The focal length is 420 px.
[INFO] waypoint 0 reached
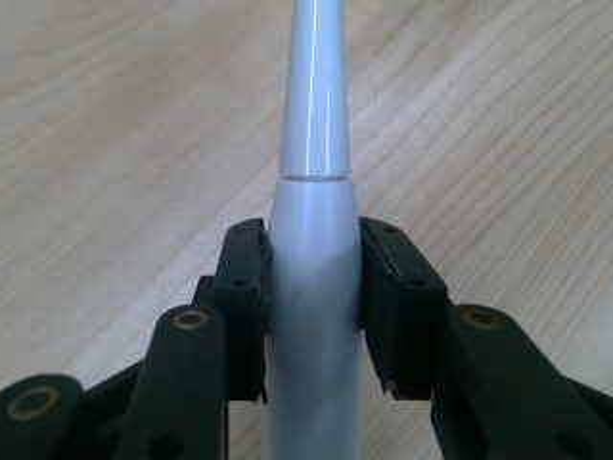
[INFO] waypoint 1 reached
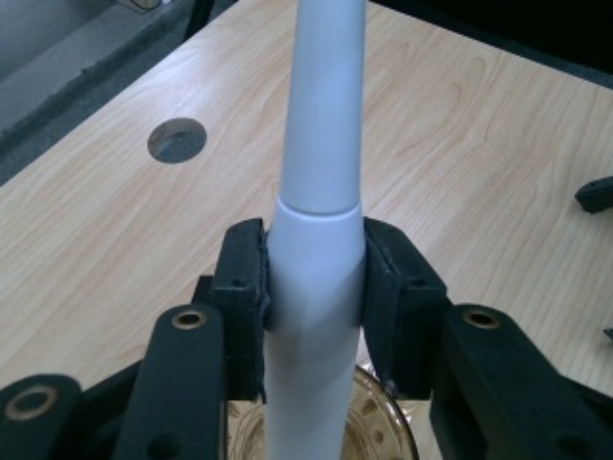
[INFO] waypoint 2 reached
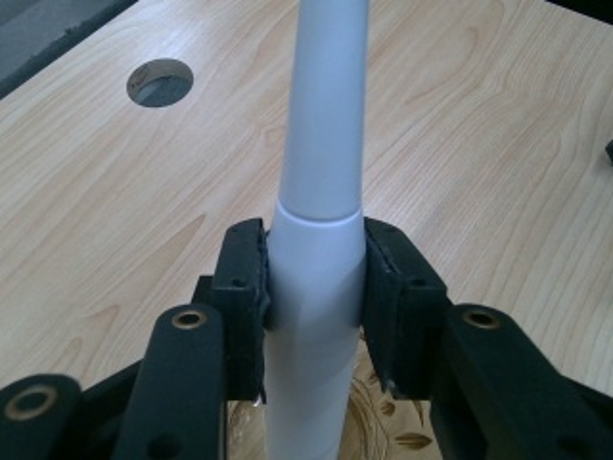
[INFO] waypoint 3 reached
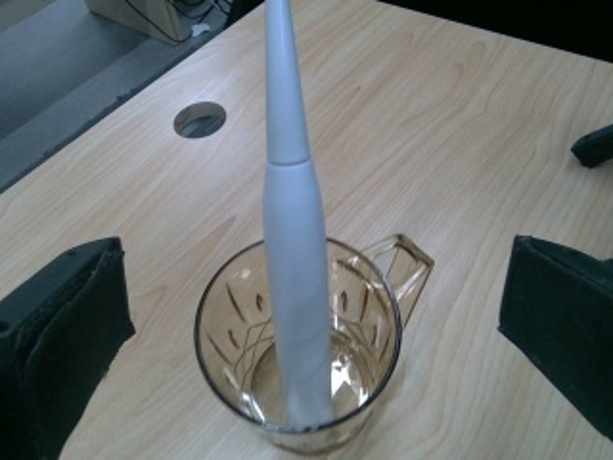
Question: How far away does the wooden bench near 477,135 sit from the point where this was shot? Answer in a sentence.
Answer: In camera coordinates, the wooden bench near 477,135 has a depth of 13.5 inches.

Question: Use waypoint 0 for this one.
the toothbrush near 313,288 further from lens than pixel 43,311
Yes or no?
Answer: No

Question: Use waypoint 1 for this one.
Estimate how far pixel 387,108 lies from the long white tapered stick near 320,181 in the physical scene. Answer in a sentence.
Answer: The long white tapered stick near 320,181 and pixel 387,108 sit about 11.6 inches from each other.

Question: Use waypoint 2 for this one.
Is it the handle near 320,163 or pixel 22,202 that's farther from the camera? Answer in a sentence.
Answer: Comparing the handle near 320,163 with pixel 22,202, the object at greater depth is pixel 22,202.

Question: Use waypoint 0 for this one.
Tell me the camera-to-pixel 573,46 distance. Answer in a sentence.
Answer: The depth of pixel 573,46 is 6.7 inches.

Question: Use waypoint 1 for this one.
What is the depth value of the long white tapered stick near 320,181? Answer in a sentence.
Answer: Seen from the camera, the long white tapered stick near 320,181 lies at a depth of 3.1 inches.

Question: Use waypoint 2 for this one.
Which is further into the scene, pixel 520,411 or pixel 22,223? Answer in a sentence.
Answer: Of pixel 520,411 and pixel 22,223, the more distant from the viewpoint is pixel 22,223.

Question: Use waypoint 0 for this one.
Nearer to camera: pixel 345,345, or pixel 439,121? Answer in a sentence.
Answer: Comparing how far pixel 345,345 and pixel 439,121 are from the camera, the nearer is pixel 345,345.

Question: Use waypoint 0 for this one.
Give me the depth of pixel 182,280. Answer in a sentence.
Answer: Pixel 182,280 sits 6.0 inches from the camera.

